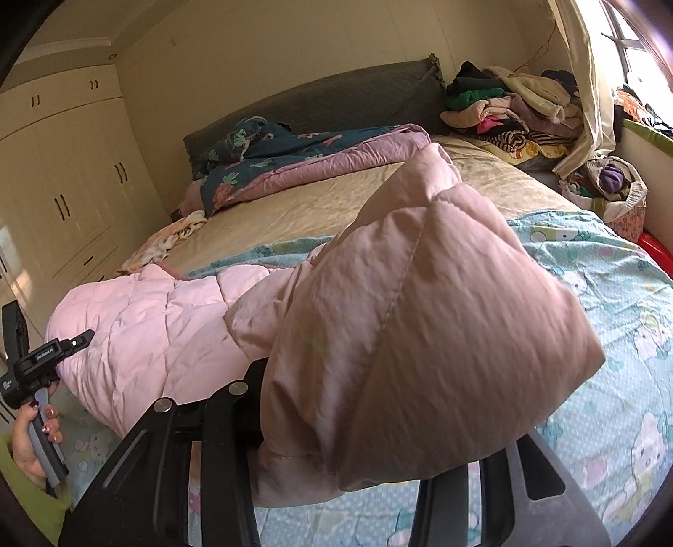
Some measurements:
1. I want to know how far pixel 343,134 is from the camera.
Somewhere near 46 in.
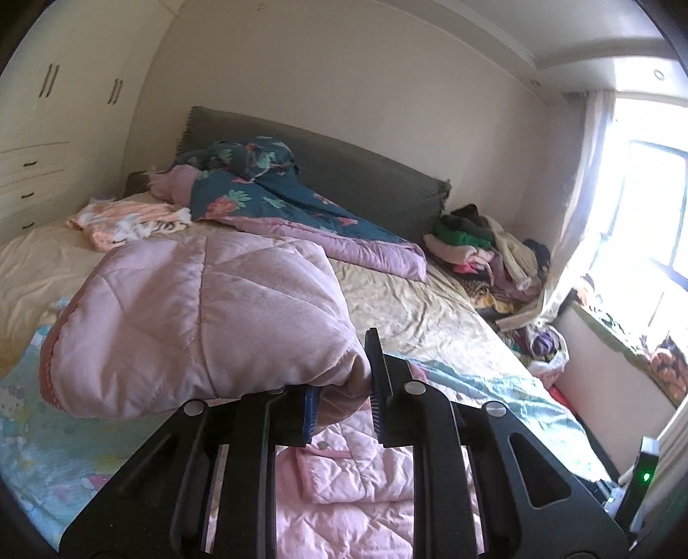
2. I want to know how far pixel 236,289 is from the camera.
Somewhere near 4 in.
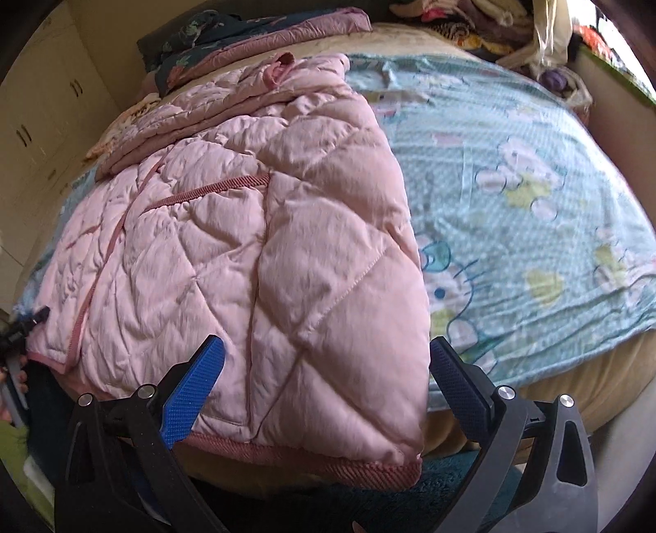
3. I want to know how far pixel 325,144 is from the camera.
Somewhere near 7 in.
